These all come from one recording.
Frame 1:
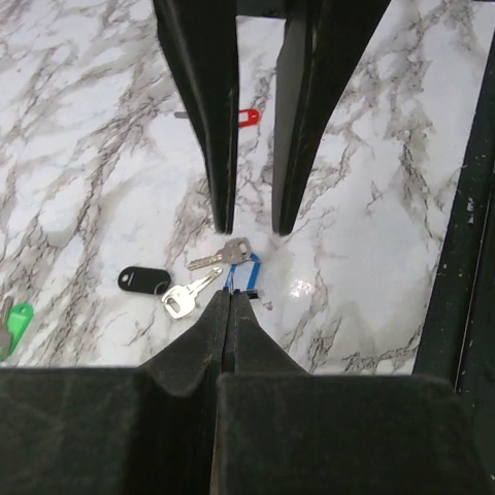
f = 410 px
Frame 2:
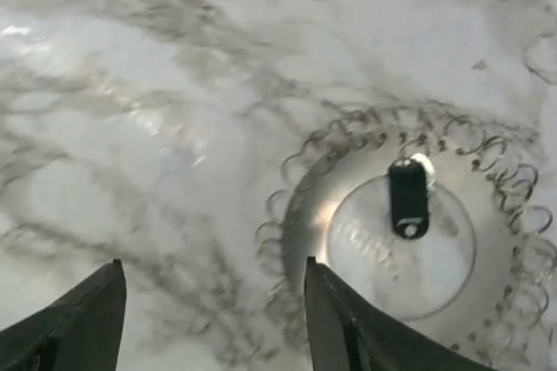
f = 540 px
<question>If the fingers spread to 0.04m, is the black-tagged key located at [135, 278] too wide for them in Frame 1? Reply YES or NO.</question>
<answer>NO</answer>
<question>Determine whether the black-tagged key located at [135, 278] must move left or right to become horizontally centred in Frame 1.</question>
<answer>right</answer>
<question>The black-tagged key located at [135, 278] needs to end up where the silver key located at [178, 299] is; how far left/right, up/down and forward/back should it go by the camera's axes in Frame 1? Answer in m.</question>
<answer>right: 0.038 / down: 0.015 / back: 0.014</answer>
